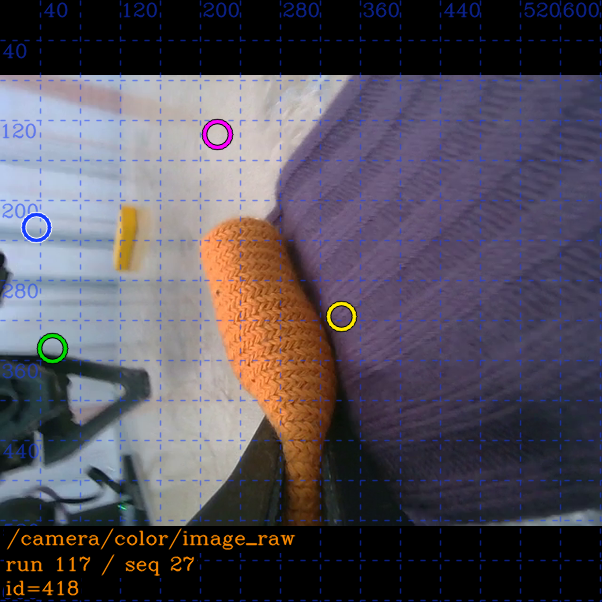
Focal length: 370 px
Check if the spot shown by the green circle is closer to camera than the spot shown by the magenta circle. no
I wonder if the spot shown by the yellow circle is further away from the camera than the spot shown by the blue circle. no
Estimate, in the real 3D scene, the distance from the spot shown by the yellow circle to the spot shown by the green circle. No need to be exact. 64cm
